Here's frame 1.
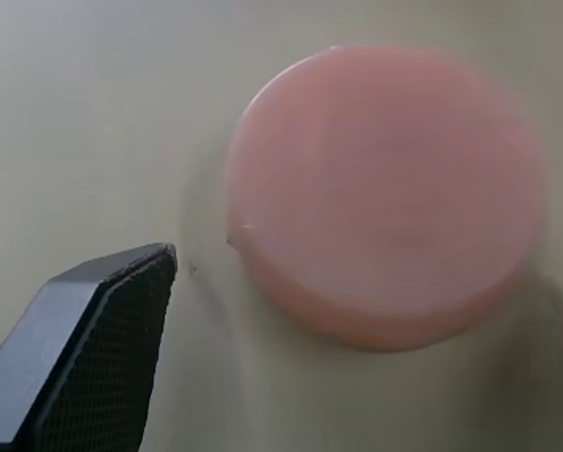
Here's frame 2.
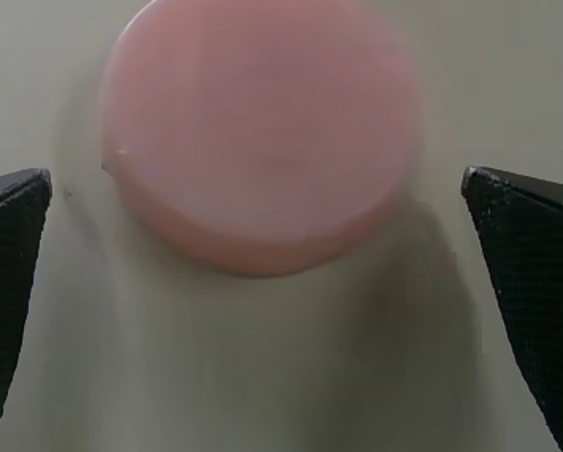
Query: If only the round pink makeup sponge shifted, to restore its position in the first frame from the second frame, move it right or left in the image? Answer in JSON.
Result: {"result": "right"}
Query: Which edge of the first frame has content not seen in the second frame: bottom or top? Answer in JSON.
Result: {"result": "top"}
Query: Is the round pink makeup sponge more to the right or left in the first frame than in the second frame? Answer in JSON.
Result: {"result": "right"}
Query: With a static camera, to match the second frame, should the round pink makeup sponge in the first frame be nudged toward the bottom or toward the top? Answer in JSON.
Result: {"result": "toward the top"}
